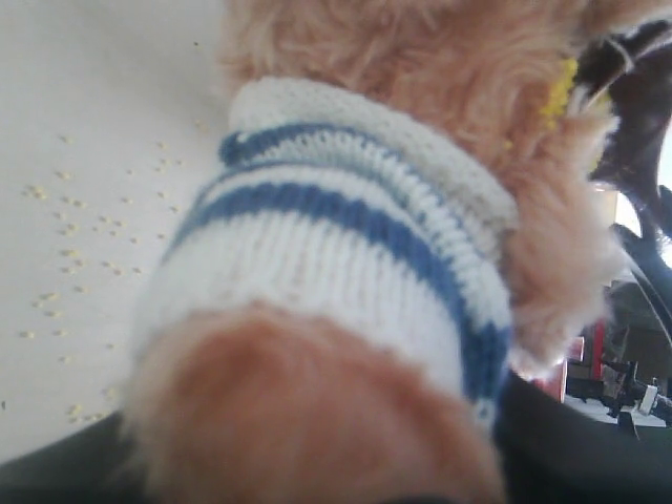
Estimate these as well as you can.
Prompt: Tell me how far it is between the point at (x=158, y=143) and the point at pixel (x=62, y=125).
Response: Around 3.7 cm.

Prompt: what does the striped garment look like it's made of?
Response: Knitted yarn

Prompt: Is the point at (x=144, y=237) more in the foreground than the point at (x=24, y=144)? Reply YES or NO.
Response: NO.

Prompt: Not the pixel distance, the real one: how far is the point at (x=83, y=226) from the point at (x=100, y=25)?
Response: Around 6.6 cm.

Prompt: Compute the depth of the point at pixel (x=62, y=125) in camera coordinates.
Response: Around 16.1 cm.

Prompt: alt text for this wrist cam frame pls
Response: A fuzzy tan plush toy in a striped knit garment lies on a pale surface scattered with small yellow bits.

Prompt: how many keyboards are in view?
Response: There are no keyboards in view.

